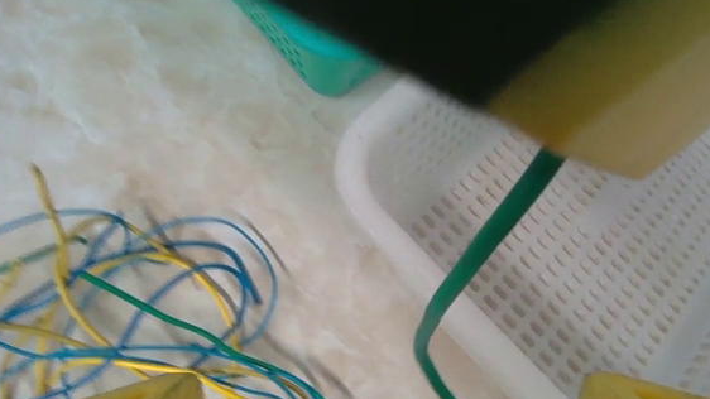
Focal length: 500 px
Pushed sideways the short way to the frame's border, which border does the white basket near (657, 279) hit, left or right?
right
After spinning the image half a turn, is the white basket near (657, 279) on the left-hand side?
yes
